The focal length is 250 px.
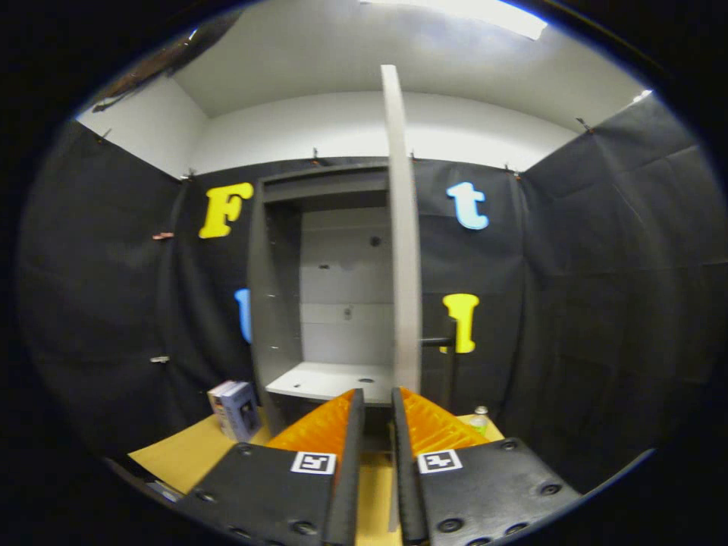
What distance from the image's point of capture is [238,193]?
3.441ft

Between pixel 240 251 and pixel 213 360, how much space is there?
575 mm

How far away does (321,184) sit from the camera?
61.5 centimetres

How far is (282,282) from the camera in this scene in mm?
716

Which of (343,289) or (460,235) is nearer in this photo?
(343,289)

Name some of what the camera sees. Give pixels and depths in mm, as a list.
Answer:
- open shoe cabinet [327,289]: 824 mm

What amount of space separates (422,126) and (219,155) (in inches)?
48.28

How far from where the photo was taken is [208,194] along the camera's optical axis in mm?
1057

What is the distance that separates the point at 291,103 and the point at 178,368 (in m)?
1.838

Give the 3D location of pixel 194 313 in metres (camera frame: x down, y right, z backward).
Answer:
(0.198, -0.770, -0.921)

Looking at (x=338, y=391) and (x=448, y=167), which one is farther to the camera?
(x=448, y=167)

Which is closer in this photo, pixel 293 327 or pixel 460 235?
pixel 293 327

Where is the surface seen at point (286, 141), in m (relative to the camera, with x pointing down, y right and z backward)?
(-0.831, -0.436, -1.142)

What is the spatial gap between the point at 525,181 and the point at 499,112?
0.759m

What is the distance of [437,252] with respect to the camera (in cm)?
112.9

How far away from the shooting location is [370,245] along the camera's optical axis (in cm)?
82.7

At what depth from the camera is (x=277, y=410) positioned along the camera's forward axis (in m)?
0.568

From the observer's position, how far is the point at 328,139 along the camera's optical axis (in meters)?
1.138
